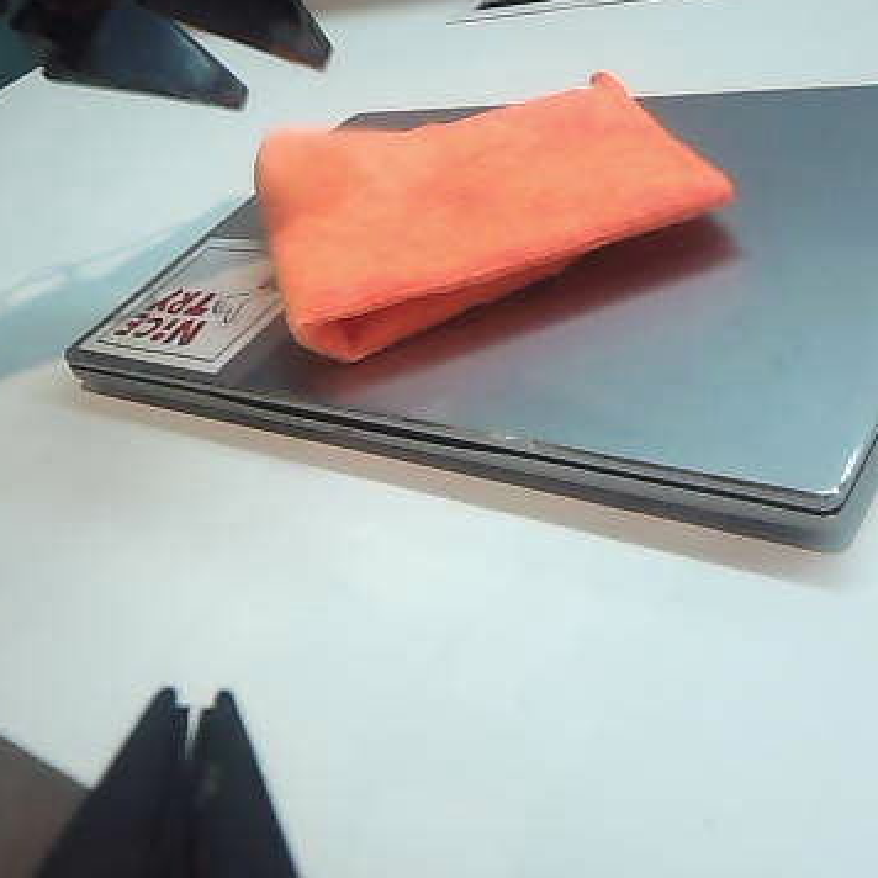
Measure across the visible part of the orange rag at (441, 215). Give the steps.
True size ≈ 15.7 cm
Edges: (271, 257), (696, 155)
Size in the image = √((696 − 271)² + (257 − 155)²) = 437 px
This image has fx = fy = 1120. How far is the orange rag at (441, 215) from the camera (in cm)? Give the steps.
Distance from the camera = focal length × true size / size in the image = 1120 × 15.7 / 437 = 40.2 cm
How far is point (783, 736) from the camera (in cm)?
24.5
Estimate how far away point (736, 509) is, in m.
0.293
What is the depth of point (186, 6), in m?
0.405
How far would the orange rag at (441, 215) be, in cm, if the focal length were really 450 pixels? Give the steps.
Distance from the camera = focal length × true size / size in the image = 450 × 15.7 / 437 = 16.2 cm
